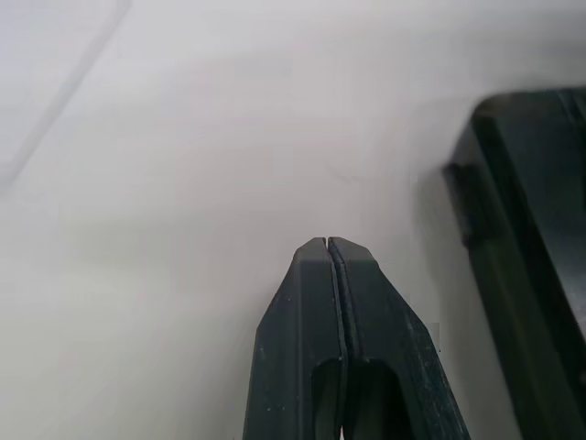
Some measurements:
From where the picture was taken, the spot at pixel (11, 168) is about 0.15 m away.
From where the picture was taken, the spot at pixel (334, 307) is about 0.06 m away.
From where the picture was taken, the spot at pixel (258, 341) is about 0.06 m away.
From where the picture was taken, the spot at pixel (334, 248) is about 0.08 m away.
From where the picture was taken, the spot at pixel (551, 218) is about 0.09 m away.
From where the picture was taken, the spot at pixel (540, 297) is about 0.08 m away.
